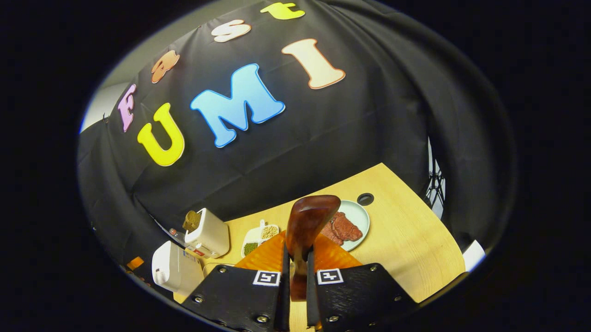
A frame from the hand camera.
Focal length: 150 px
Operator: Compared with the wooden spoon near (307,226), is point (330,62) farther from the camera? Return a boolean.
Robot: true
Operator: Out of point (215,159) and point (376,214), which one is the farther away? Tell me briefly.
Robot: The farther one is point (215,159).
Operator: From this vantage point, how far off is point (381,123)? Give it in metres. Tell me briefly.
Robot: Maybe 0.550 m.
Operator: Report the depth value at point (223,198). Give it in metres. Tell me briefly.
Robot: Roughly 0.736 m.
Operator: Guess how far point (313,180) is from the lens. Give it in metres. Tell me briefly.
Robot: Depth: 0.734 m.
